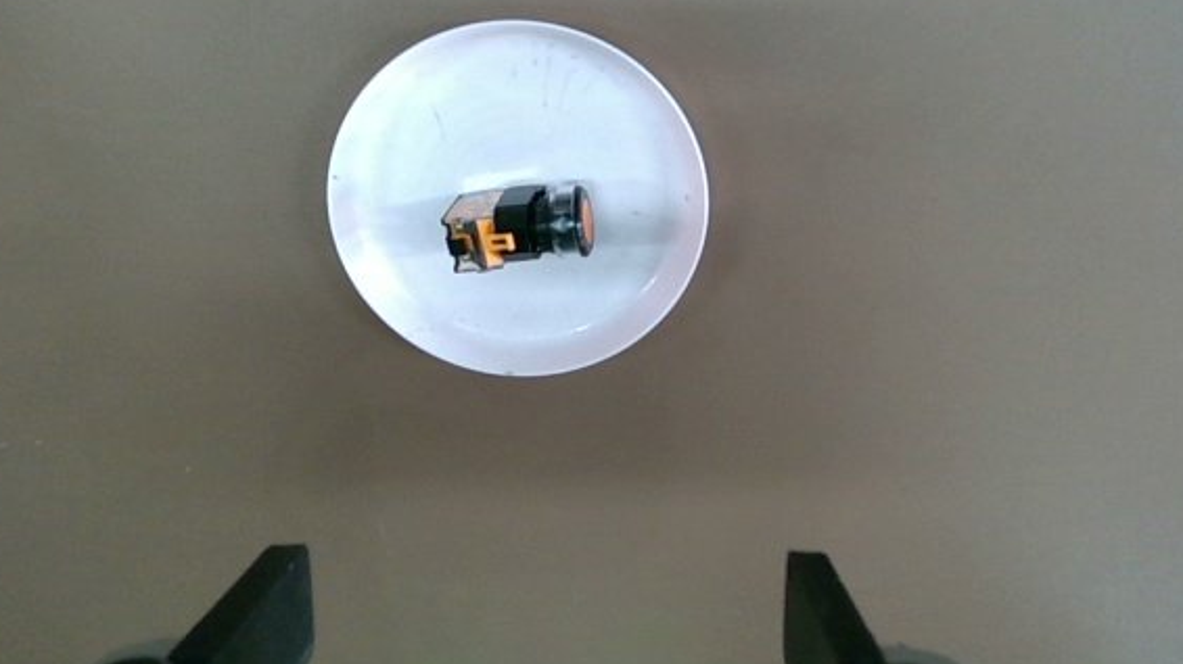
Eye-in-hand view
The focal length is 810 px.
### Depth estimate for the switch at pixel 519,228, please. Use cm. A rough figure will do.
Its depth is about 37 cm.

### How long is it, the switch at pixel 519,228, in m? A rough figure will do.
0.07 m, roughly.

